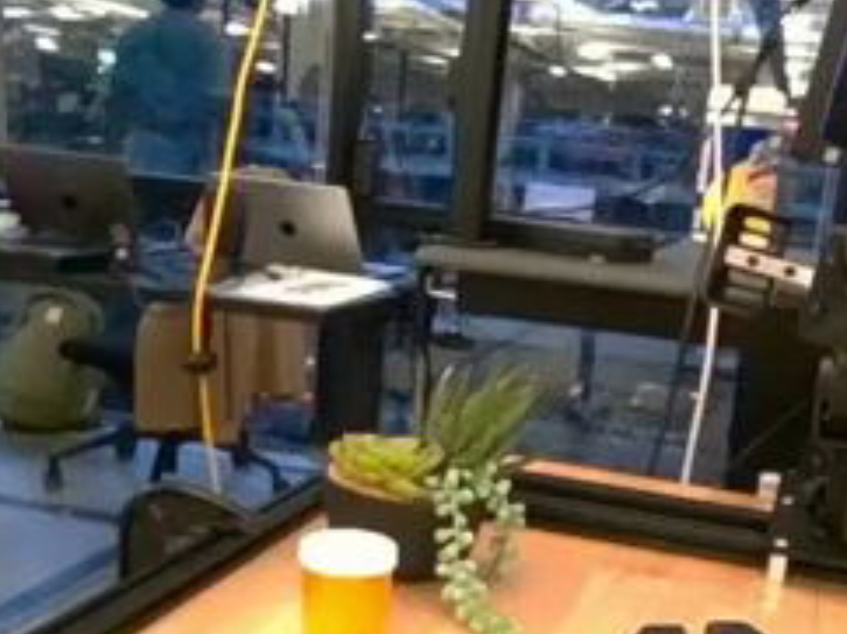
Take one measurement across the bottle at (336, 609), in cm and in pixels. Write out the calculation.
True size ≈ 4.1 cm
Opposite edges: (302, 609), (390, 609)
Size in pixels = 390 − 302 = 88 px
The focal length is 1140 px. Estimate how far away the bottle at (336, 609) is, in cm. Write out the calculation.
Depth = focal length × true size ÷ size in pixels = 1140 × 4.1 ÷ 88 = 53.1 cm
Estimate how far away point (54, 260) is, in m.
2.180
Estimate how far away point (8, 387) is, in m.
3.601
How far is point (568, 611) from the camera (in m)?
0.672
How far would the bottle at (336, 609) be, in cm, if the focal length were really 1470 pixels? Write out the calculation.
Depth = focal length × true size ÷ size in pixels = 1470 × 4.1 ÷ 88 = 68.5 cm
